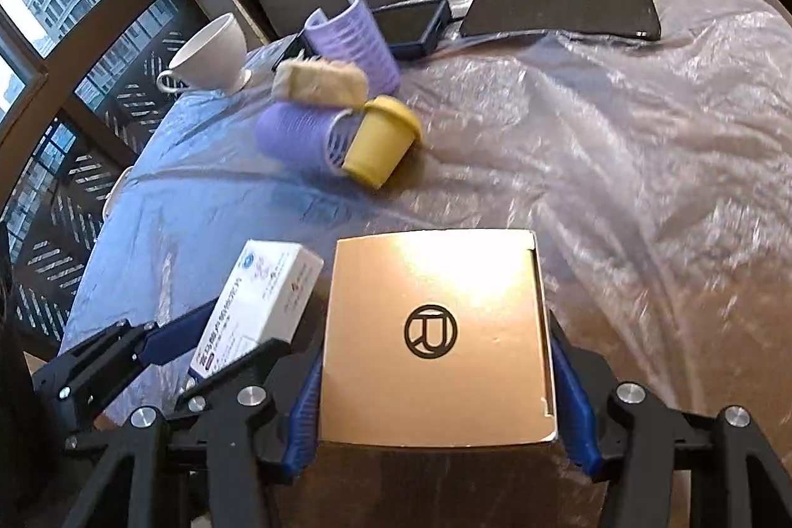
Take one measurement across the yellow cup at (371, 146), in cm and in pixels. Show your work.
Physical size ≈ 4.6 cm
Edges: (348, 173), (407, 107)
Apparent size = sqrt((407 - 348)^2 + (173 - 107)^2) = 89 px
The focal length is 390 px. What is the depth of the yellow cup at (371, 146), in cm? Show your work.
Depth = focal length * physical size / apparent size = 390 * 4.6 / 89 = 20.2 cm
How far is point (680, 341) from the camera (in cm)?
12.3
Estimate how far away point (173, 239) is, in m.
0.257
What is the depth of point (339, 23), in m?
0.205
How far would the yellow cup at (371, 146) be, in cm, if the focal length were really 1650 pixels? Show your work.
Depth = focal length * physical size / apparent size = 1650 * 4.6 / 89 = 85.3 cm
